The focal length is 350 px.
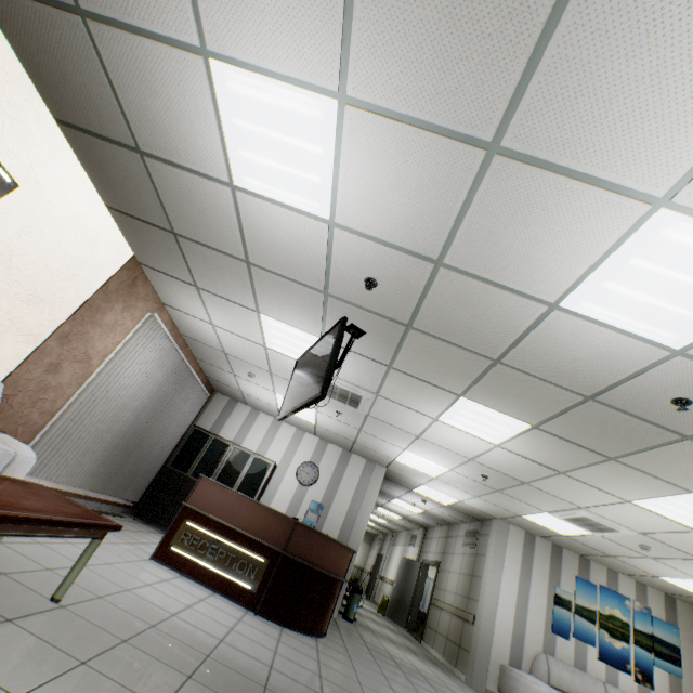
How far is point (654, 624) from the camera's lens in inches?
307

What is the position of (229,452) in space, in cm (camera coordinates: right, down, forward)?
(-278, 250, 820)

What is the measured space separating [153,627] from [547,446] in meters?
4.81

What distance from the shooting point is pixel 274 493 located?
329 inches

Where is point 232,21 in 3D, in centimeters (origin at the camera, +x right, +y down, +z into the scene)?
(-69, -198, 211)

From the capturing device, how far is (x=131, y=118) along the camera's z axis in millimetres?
3012

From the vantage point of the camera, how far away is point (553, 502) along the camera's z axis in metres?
6.32

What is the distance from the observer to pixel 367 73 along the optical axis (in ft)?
6.71

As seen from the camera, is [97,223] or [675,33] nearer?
[675,33]

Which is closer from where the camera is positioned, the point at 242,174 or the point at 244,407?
the point at 242,174

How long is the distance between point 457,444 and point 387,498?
7.14 metres

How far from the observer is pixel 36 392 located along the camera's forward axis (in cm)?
440

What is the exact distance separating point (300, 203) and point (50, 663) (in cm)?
333

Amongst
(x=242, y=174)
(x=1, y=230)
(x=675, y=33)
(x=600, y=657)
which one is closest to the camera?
(x=675, y=33)

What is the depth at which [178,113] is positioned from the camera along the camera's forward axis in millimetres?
2781

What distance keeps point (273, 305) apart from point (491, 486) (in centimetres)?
562

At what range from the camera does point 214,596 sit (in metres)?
4.47

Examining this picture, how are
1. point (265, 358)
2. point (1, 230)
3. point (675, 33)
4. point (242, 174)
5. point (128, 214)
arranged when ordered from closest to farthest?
point (675, 33), point (242, 174), point (1, 230), point (128, 214), point (265, 358)

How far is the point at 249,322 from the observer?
17.3ft

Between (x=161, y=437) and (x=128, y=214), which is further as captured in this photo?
(x=161, y=437)

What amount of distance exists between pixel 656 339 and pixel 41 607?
15.6 ft

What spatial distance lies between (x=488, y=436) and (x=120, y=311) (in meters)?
5.84

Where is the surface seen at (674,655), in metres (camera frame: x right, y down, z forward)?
(7.13, 6.73, 7.54)
